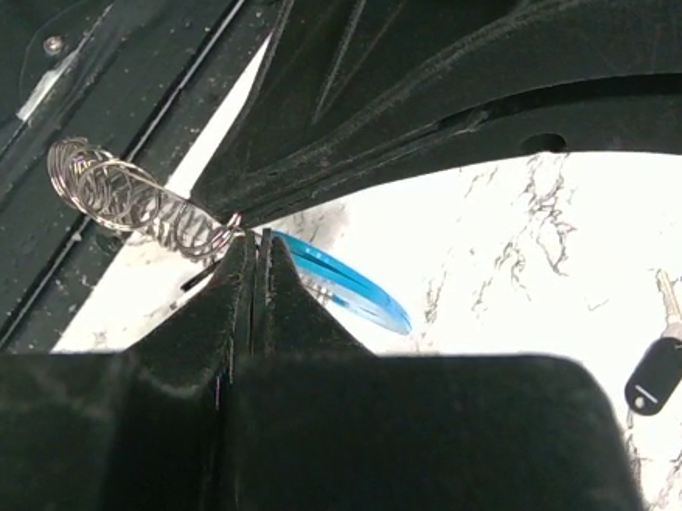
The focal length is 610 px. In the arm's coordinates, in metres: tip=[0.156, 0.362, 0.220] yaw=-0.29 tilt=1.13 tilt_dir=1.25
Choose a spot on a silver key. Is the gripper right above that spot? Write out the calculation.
Silver key: at (681, 330)
Where the gripper would land: (254, 296)
Gap right in the picture ≈ 0.248 m
Gap up in the picture ≈ -0.023 m
Picture right, in the arm's axes = (cos(yaw), sin(yaw)) = (cos(-0.29), sin(-0.29)) = (0.958, -0.286)
Picture up, in the arm's axes = (-sin(yaw), cos(yaw)) = (0.286, 0.958)
Move = gap right × picture right + gap up × picture up = 0.248 × (0.958, -0.286) + (-0.023) × (0.286, 0.958) = (0.231, -0.093) m
Goal = tip + move = (0.156, 0.362) + (0.231, -0.093) = (0.387, 0.269) m
Length of the move = √(0.231² + (-0.093)²) = 0.249 m
Lined up (within 0.02 m)? 0.249 ≥ 0.02, so no
